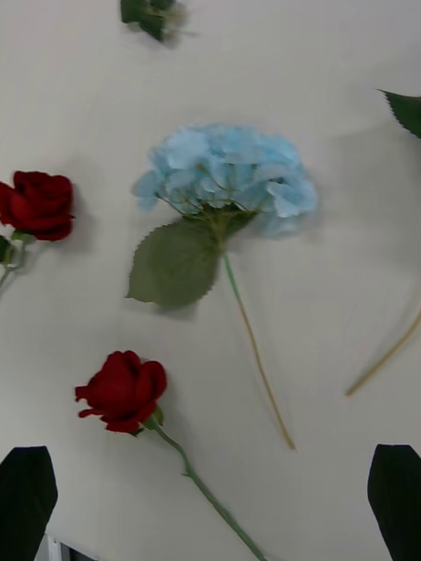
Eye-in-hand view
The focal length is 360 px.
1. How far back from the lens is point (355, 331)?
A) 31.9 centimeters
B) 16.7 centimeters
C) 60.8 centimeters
A) 31.9 centimeters
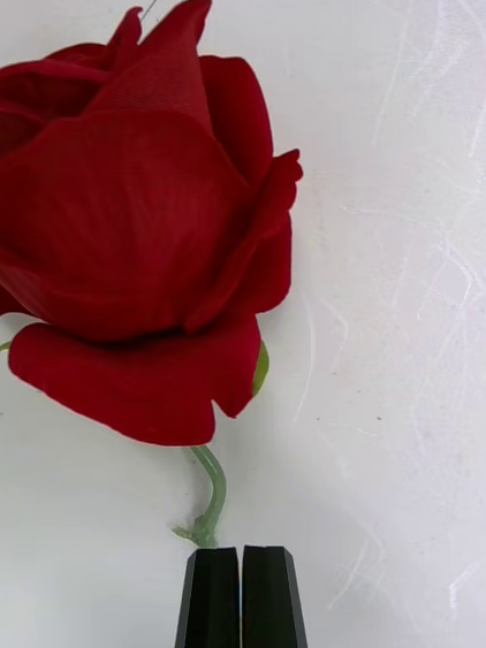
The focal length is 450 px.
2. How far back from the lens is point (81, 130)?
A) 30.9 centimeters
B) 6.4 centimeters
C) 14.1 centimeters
B) 6.4 centimeters
